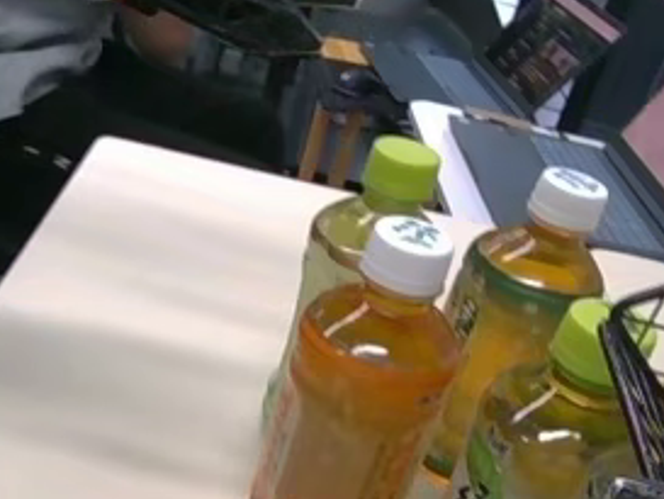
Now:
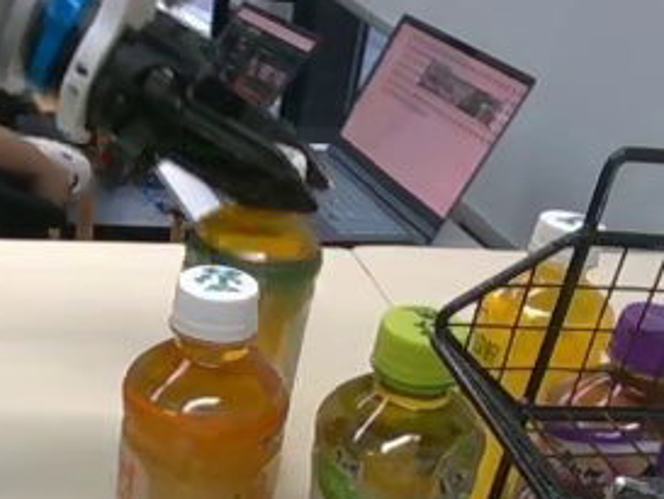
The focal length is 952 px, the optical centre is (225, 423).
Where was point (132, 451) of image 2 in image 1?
[292, 379]
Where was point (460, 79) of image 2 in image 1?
out of view
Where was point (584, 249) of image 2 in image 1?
out of view
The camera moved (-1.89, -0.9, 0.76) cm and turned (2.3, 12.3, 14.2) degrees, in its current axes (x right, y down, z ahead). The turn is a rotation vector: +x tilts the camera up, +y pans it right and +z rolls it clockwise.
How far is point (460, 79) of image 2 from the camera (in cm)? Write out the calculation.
Match in image 1: out of view, so can't triangulate
Depth: about 116.7 cm
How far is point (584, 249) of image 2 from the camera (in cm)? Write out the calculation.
Match in image 1: out of view, so can't triangulate
Depth: about 24.5 cm
